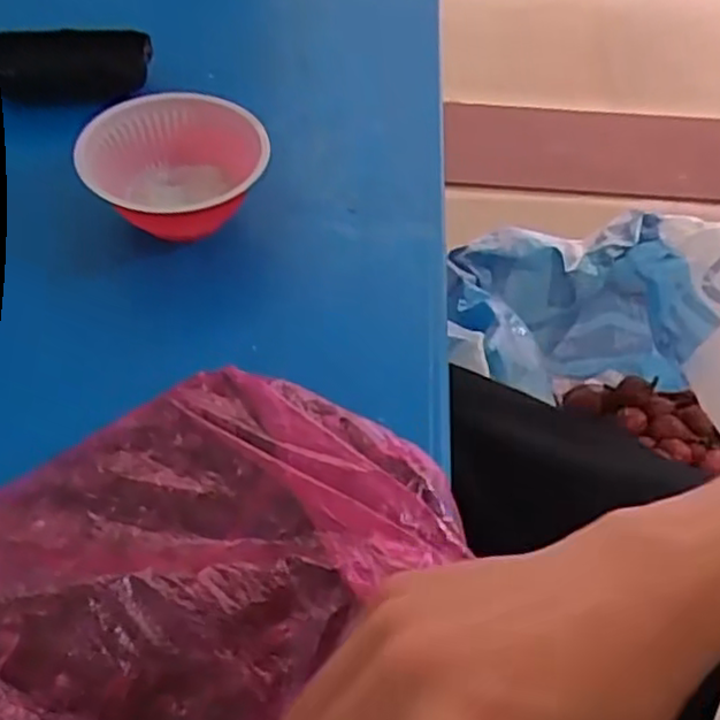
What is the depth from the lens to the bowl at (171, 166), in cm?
41.6
